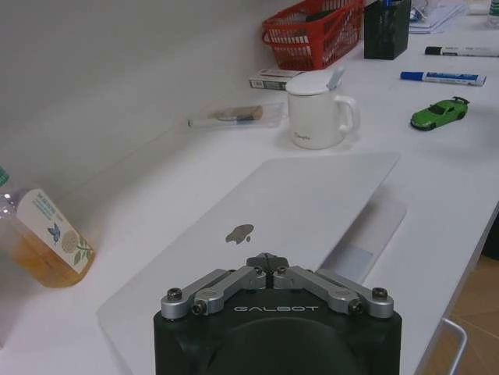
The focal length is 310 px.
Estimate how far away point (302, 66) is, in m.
0.74
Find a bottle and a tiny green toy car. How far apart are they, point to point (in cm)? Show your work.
Bottle: at (40, 240), depth ≈ 33.5 cm
Tiny green toy car: at (442, 112), depth ≈ 45.6 cm
Difference in the image plane ≈ 54.7 cm
Depth difference = 45.6 - 33.5 = 12.1 cm
Total distance = sqrt(difference in the image plane^2 + depth difference^2) = sqrt(54.7^2 + 12.1^2) = 56.0 cm
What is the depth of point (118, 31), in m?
0.54
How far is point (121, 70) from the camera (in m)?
0.56
